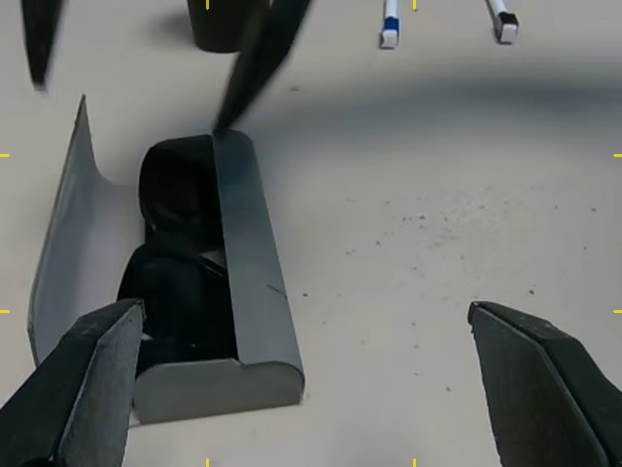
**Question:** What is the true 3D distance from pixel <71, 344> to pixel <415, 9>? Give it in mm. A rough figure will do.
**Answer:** The actual distance between pixel <71, 344> and pixel <415, 9> is close to 459 millimetres.

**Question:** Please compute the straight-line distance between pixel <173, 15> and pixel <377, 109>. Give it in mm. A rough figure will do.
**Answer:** The distance from pixel <173, 15> to pixel <377, 109> is 248 millimetres.

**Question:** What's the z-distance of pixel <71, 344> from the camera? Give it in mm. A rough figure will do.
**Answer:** Pixel <71, 344> has a depth from the camera of 93 millimetres.

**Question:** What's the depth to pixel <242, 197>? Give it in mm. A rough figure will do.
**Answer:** Pixel <242, 197> sits 246 millimetres from the camera.

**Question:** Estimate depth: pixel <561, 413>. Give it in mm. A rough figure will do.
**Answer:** Pixel <561, 413> has a depth from the camera of 88 millimetres.

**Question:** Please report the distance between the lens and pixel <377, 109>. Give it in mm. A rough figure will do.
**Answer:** The distance from the camera to pixel <377, 109> comes out to 356 millimetres.

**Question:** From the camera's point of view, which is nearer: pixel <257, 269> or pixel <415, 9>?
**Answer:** Of pixel <257, 269> and pixel <415, 9>, the one in front from the camera's view is pixel <257, 269>.

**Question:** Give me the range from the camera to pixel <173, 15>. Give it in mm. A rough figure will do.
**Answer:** From the viewpoint of this photo, pixel <173, 15> is 505 millimetres away.

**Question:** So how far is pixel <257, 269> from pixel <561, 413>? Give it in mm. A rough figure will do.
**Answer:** The direct distance between pixel <257, 269> and pixel <561, 413> works out to 136 millimetres.

